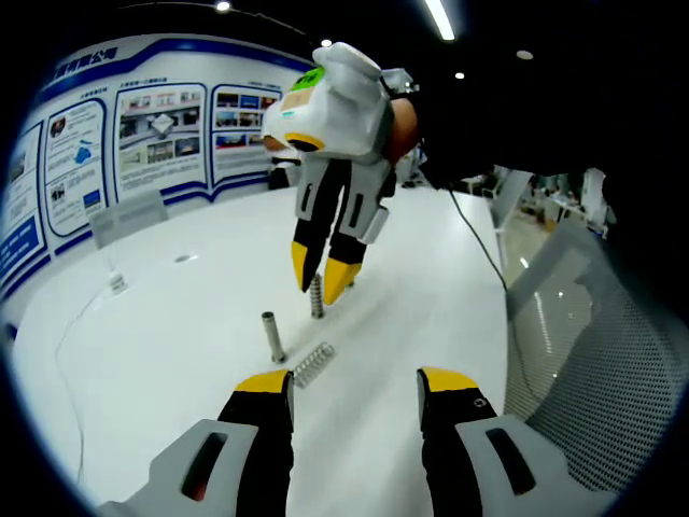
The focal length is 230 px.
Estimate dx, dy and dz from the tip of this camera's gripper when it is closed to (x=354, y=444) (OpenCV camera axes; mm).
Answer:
(-1, 77, 19)

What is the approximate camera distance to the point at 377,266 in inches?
15.69

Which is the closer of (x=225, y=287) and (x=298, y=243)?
(x=298, y=243)

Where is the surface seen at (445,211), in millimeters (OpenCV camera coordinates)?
(385, -220, 860)

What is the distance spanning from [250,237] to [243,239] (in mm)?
18

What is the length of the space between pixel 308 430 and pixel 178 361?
163mm

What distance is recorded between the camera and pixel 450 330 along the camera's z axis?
0.253 metres

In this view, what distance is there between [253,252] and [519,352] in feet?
1.654

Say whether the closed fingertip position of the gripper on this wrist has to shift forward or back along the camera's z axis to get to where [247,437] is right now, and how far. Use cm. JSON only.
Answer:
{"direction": "back", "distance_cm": 6.8}

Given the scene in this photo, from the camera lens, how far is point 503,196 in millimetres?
996

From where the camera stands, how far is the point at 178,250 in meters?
0.452

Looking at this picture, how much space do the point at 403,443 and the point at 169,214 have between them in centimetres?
229.3

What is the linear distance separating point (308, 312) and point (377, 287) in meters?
0.114

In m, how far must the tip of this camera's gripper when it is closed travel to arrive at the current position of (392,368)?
0.105

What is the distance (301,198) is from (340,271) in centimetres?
7.5

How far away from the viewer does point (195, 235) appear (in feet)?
1.812

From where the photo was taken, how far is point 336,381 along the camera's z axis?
0.190m

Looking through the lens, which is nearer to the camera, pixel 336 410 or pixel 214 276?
pixel 336 410

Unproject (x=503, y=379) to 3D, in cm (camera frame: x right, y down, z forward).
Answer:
(16.0, 12.0, 17.8)

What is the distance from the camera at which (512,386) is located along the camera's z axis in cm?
20.0

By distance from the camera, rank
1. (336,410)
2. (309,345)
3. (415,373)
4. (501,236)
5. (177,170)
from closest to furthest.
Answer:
(336,410) < (415,373) < (309,345) < (501,236) < (177,170)

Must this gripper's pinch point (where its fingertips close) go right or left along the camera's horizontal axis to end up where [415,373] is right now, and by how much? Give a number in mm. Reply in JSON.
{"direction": "right", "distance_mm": 59}

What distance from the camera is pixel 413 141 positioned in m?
0.173

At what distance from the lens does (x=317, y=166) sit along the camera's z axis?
18.2cm

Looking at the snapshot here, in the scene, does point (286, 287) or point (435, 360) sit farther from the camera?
point (286, 287)

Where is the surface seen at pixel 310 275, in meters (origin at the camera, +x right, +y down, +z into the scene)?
(-0.037, 0.009, 0.210)

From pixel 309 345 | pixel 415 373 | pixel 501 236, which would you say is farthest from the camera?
pixel 501 236
